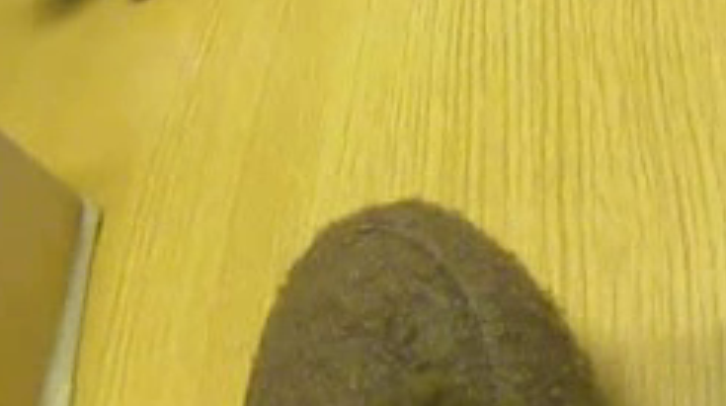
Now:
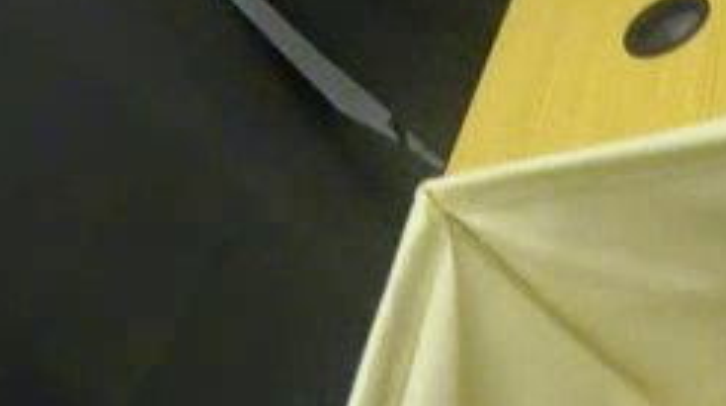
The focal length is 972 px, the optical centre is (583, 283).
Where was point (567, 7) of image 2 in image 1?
out of view
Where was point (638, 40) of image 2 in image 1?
out of view
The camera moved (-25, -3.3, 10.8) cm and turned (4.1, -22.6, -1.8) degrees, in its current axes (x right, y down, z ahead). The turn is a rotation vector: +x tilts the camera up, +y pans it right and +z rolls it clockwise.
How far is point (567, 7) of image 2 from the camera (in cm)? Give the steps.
Same point in image 1: out of view, so can't triangulate
Estimated depth ≈ 68.5 cm
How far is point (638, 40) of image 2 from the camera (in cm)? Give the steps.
Same point in image 1: out of view, so can't triangulate
Estimated depth ≈ 60.2 cm
